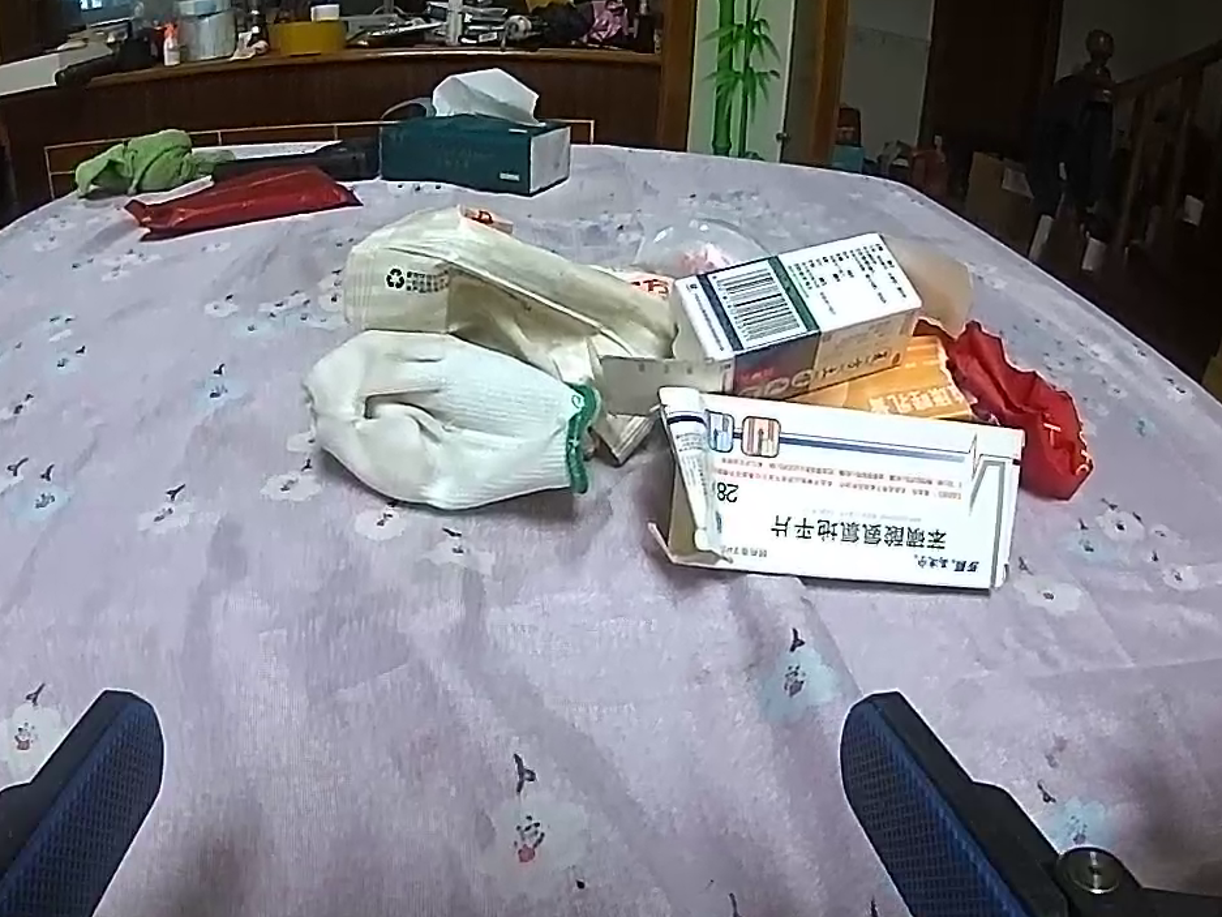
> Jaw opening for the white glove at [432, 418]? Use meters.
0.054 m.
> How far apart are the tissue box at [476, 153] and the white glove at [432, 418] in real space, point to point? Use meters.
0.449 m.
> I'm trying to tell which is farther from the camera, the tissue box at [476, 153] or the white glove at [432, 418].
The tissue box.
